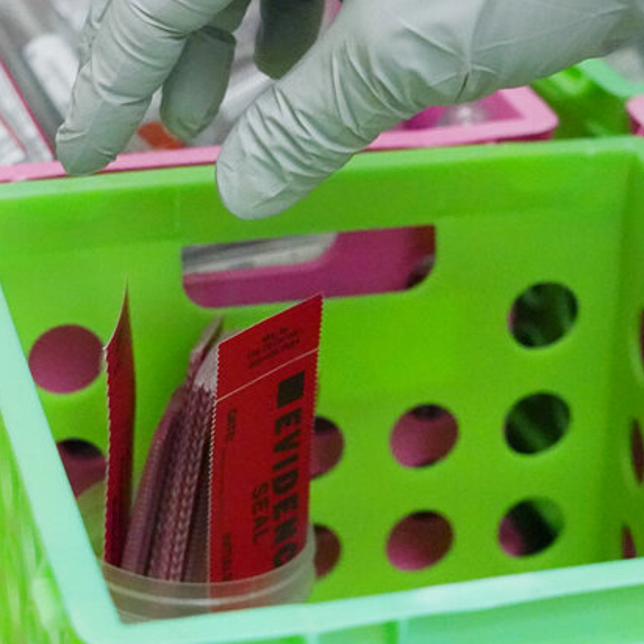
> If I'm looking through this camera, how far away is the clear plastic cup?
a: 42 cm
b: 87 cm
b
